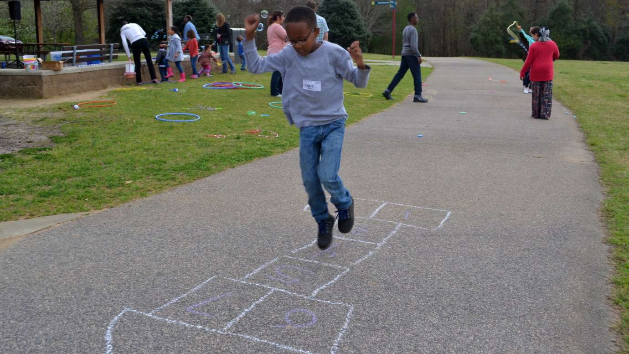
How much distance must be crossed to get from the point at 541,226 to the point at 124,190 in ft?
13.2

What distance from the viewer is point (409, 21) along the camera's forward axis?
12.2m

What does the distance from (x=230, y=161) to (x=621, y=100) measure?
11422 millimetres

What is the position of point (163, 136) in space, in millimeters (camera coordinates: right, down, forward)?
(-2248, -602, 8047)

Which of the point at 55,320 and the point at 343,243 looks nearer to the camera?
the point at 55,320

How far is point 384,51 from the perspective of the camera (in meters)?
56.4

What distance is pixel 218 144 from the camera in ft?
25.2

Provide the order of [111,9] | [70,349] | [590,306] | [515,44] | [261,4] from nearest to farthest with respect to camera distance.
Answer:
[70,349] → [590,306] → [111,9] → [261,4] → [515,44]

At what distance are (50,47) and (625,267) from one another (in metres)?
23.7

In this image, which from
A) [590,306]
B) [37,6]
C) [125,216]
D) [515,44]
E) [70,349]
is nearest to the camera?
[70,349]

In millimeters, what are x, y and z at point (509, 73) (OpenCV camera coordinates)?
(8117, -4290, 22406)

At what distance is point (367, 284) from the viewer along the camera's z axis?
359 centimetres

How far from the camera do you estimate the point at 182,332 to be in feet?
9.68

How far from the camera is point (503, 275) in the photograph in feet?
12.3

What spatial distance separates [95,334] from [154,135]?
218 inches

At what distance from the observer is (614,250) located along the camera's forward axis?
4230mm

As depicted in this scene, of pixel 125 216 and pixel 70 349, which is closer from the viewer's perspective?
pixel 70 349

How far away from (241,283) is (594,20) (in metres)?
54.0

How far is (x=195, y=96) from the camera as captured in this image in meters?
12.5

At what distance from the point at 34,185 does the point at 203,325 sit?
3.56m

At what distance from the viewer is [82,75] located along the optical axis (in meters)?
12.8

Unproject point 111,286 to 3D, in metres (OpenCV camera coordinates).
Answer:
(-1.31, 0.71, 3.48)

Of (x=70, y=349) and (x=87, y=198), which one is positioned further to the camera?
(x=87, y=198)
